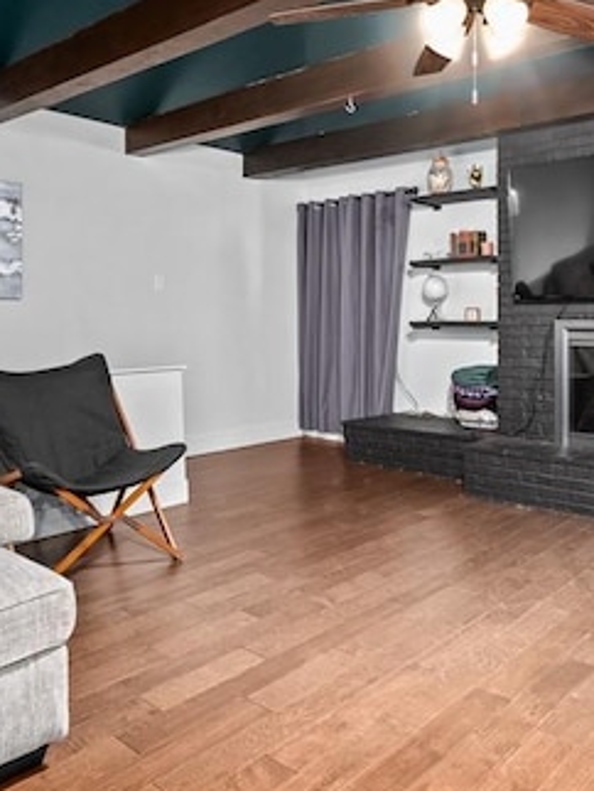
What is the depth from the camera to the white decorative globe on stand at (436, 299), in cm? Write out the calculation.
Edges: (436, 271), (432, 321)
Physical size across the line of sight ≈ 37.1 cm
Apparent size = √((436 − 432)² + (321 − 271)²) = 50 px
Focal length ≈ 730 px
Distance = focal length × physical size / apparent size = 730 × 37.1 / 50 = 541.7 cm
